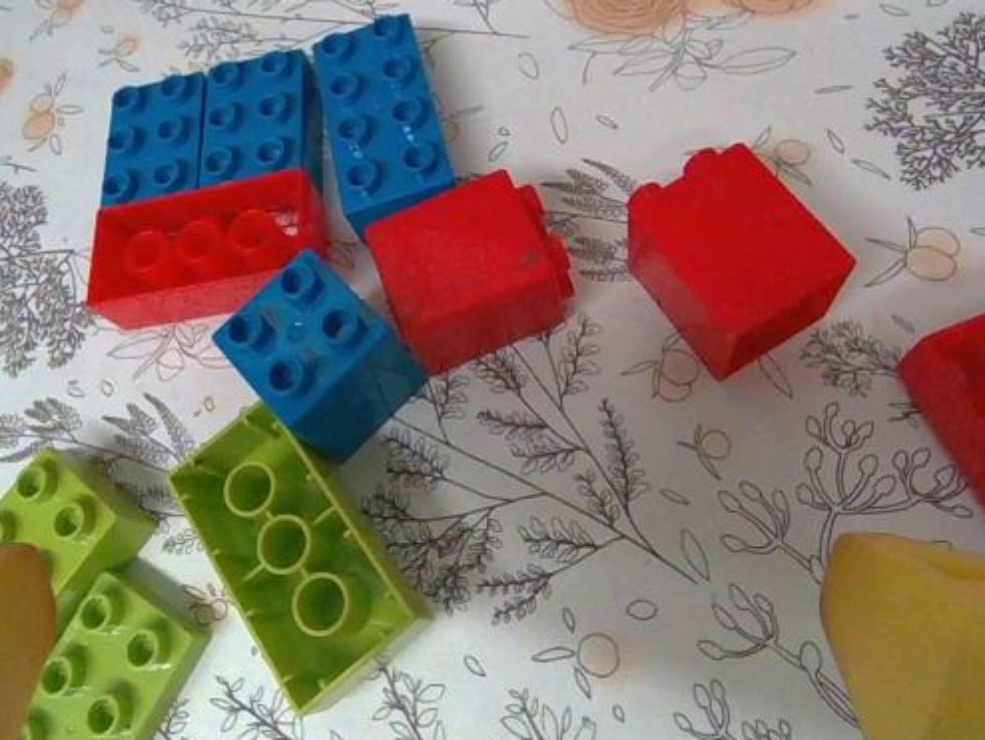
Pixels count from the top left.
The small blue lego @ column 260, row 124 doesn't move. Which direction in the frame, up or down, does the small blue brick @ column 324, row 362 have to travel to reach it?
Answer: up
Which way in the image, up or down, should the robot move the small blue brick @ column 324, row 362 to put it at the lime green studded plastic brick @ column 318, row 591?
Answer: down
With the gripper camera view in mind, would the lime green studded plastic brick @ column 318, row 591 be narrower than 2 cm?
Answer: No.
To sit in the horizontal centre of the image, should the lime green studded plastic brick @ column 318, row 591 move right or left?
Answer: right
